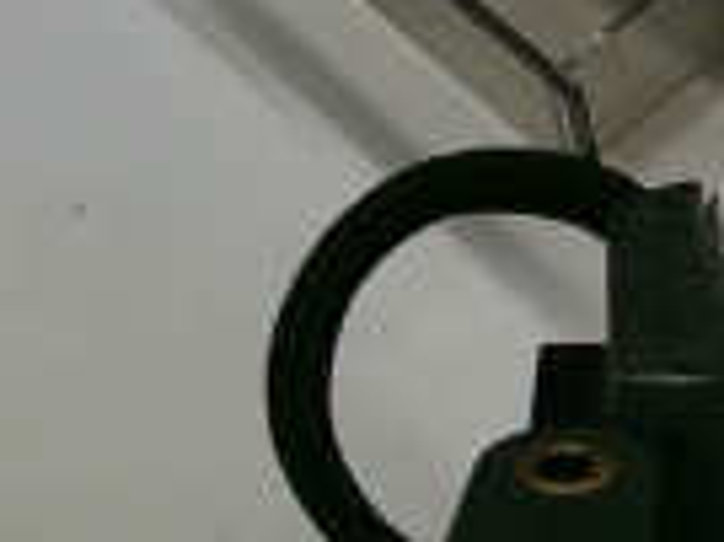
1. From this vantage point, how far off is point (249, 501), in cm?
Maybe 21.3 centimetres.
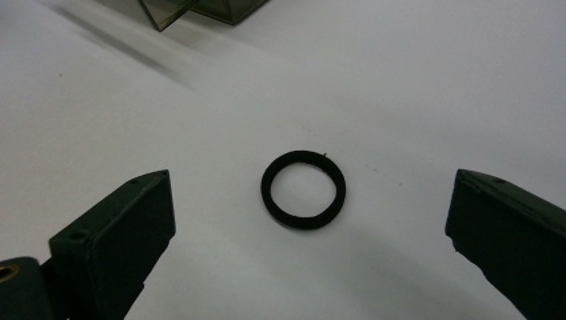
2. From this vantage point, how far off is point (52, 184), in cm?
Maybe 18.5 centimetres.
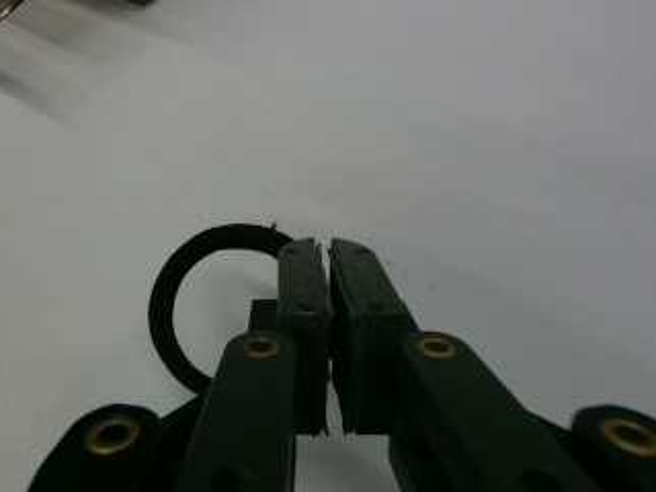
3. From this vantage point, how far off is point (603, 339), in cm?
Maybe 13.0 centimetres.
